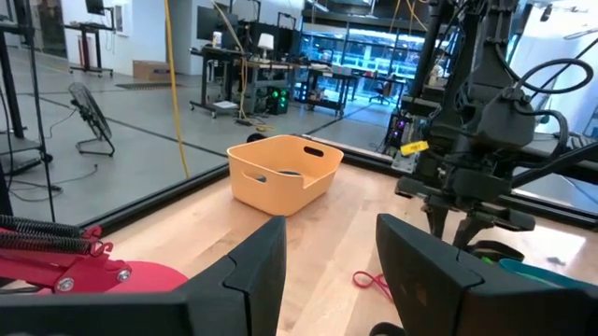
Do the fingers need to come up or go down in the wrist cam's view to aim at the workstation at [314, 232]? down
If the hand keeps moving straight where it points, how far until the fingertips are level with the workstation at [314, 232], in centimetres? Number only. 28.7
